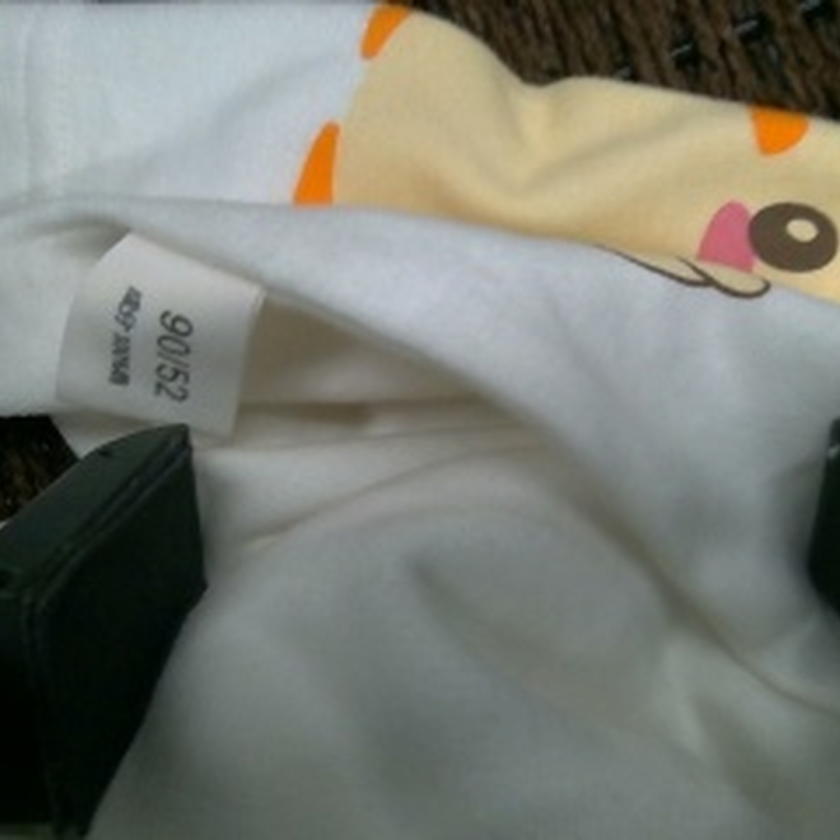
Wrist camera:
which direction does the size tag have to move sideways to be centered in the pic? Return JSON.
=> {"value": "right"}
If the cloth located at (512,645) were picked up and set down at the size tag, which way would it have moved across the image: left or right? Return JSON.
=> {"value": "left"}
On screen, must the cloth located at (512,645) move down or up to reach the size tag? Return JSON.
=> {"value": "up"}
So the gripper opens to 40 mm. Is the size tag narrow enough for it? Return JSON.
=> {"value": true}
